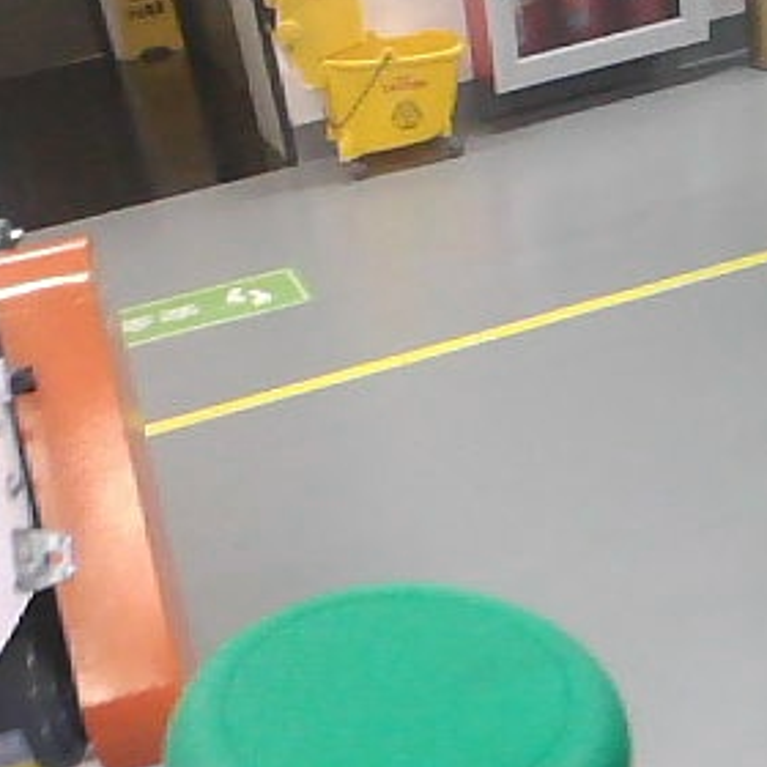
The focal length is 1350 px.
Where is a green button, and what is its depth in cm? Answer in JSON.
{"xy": [401, 749], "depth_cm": 10.1}
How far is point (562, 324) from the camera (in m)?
2.845
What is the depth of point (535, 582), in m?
2.039
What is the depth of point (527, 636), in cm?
11.2
